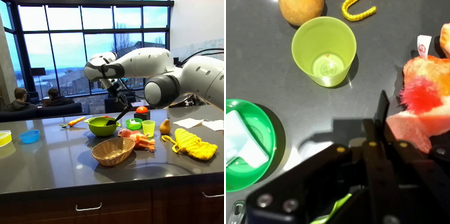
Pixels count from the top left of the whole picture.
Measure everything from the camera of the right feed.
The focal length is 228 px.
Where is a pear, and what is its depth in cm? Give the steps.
Position in the image: (302, 9)
Endpoints: (281, 13), (322, 13)
Apparent size = 322 - 281 = 41 px
Real size ≈ 6.1 cm
Depth = focal length · real size / apparent size = 228 · 6.1 / 41 = 33.9 cm
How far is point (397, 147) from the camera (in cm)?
12.6
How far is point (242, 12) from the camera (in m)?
0.38
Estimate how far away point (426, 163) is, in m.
0.10
